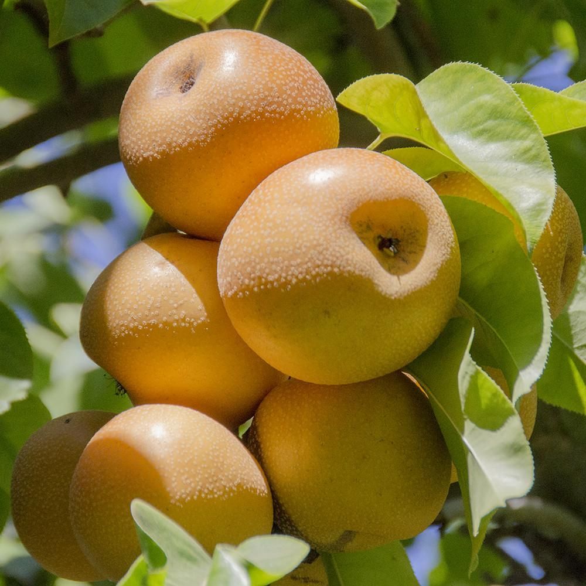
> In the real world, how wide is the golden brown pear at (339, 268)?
7.3 cm
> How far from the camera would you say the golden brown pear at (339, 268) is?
43.3 cm
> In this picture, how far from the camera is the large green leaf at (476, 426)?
43.5 cm
